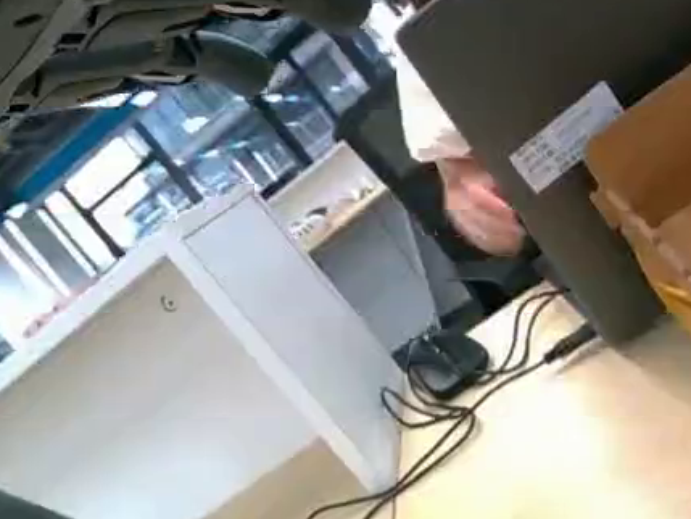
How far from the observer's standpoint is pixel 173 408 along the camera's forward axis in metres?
0.679

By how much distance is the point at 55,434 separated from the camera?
0.697m

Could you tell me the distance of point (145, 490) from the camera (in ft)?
2.299

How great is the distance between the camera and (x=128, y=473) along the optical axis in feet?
2.291

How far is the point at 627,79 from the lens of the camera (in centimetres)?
36.5

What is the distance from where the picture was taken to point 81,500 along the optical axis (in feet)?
2.331

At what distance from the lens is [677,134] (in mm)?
342

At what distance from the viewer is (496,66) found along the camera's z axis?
14.02 inches

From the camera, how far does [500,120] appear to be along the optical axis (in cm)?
36.9
